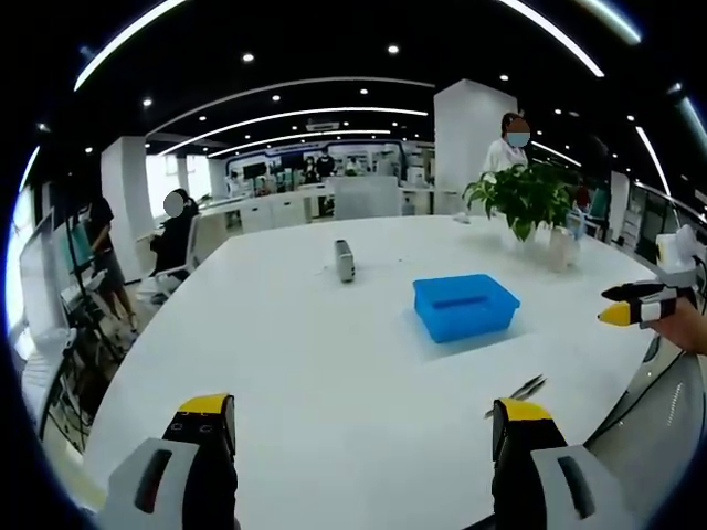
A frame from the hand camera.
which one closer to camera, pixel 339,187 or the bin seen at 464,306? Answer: the bin seen at 464,306
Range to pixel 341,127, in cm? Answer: ~450 centimetres
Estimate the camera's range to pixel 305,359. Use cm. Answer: ~33 centimetres
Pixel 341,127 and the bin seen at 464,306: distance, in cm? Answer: ~557 centimetres
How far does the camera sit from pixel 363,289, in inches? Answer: ~20 inches
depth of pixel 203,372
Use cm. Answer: ~29 centimetres
